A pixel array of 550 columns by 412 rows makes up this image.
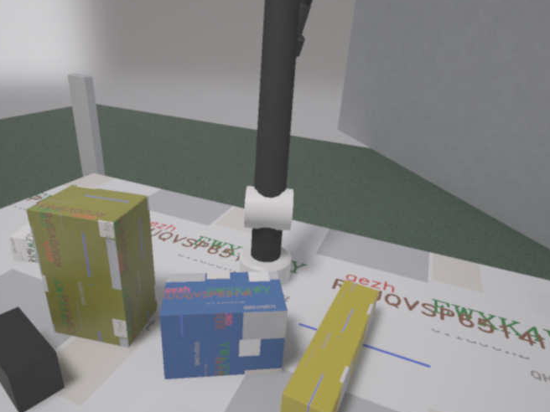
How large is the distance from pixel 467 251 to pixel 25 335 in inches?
102.33

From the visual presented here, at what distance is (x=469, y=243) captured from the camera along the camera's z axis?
2.59 meters

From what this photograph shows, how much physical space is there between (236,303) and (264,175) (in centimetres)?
17.7

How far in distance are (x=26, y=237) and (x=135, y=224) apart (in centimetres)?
24.8

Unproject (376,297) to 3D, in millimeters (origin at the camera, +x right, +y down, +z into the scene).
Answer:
(121, 110, 461)

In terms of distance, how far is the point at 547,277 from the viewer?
2.27 m

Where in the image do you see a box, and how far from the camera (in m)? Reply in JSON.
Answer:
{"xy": [330, 355], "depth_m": 0.373}

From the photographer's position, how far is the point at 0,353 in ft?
1.10

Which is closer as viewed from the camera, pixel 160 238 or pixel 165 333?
pixel 165 333

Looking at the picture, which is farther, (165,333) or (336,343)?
(336,343)

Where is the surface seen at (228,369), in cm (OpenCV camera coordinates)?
(-4.7, 16.6, 38.6)

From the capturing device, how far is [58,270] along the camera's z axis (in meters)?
0.39

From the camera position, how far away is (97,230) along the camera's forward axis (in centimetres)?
35.5

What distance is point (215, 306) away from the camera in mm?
361

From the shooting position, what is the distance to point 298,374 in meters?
0.35

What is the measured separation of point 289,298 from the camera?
0.51m

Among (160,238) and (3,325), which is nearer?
(3,325)

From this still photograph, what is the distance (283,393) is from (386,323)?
199mm
